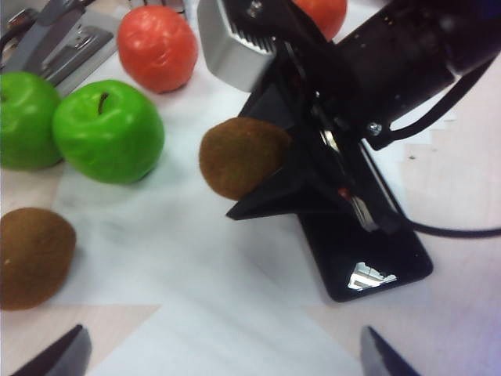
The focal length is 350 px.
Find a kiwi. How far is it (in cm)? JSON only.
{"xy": [39, 239], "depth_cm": 23.6}
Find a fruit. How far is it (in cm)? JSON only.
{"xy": [108, 127], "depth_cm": 25.5}
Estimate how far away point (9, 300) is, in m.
0.224
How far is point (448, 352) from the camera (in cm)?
24.1
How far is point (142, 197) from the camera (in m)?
0.304
